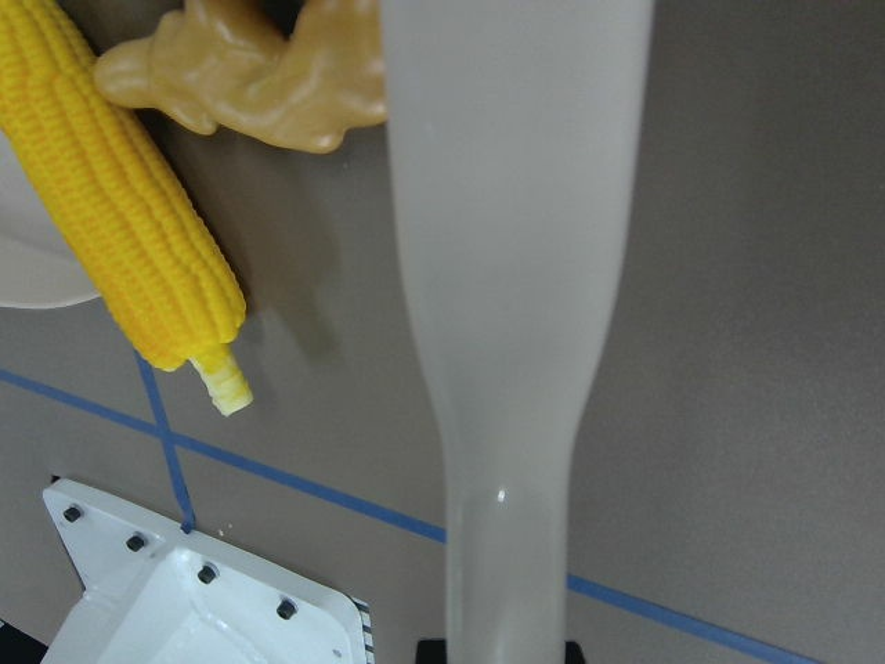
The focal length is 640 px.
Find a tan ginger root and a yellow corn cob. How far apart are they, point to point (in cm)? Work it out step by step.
Tan ginger root: pixel (216, 65), depth ≈ 20.5 cm
Yellow corn cob: pixel (115, 199), depth ≈ 24.2 cm
Offset across the image ≈ 6.2 cm
Depth offset = 24.2 - 20.5 = 3.7 cm
Distance = √(offset across the image² + depth offset²) = √(6.2² + 3.7²) = 7.2 cm
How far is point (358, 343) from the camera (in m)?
0.27
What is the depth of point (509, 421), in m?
0.16
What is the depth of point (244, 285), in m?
0.28
